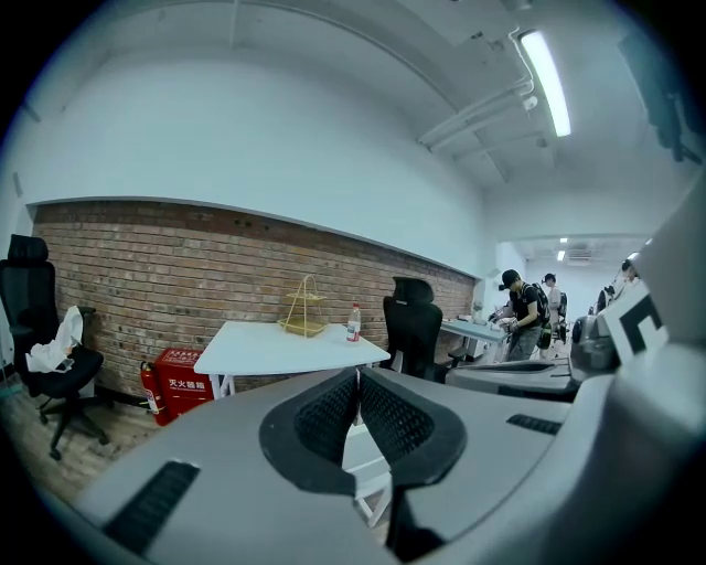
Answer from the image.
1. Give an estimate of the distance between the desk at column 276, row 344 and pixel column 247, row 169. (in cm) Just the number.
98.7
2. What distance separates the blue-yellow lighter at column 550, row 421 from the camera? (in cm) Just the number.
Not found
